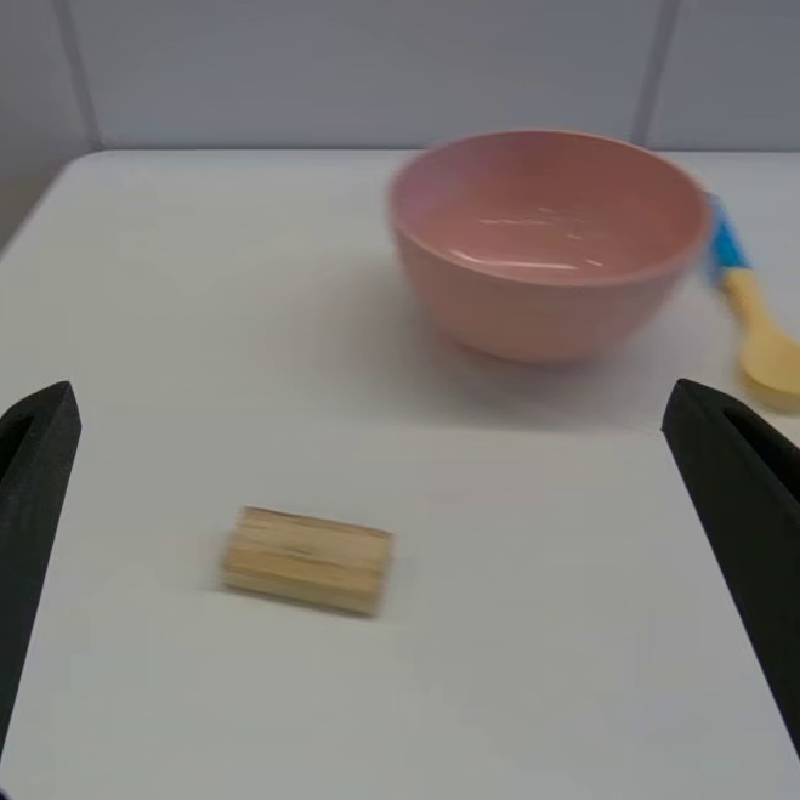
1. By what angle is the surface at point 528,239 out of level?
approximately 39°
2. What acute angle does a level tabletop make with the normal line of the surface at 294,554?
approximately 86°
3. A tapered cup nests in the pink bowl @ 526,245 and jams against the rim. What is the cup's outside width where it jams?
approximately 14.3 centimeters
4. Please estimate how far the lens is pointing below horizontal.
approximately 41°
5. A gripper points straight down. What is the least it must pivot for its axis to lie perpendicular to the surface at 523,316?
approximately 73°
